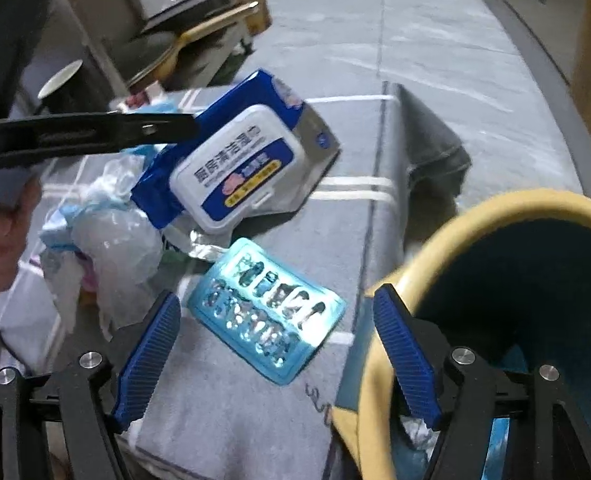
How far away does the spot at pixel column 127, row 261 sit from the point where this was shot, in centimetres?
19.1

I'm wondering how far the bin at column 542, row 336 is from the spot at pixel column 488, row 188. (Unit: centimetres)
30.5

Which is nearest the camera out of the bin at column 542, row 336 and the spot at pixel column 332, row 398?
spot at pixel column 332, row 398

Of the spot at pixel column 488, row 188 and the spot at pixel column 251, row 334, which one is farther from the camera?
spot at pixel column 488, row 188

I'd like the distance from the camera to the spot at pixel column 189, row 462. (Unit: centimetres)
16.7

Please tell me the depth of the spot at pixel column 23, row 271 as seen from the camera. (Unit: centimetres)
29.0

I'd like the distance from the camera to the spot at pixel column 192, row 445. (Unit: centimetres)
17.4

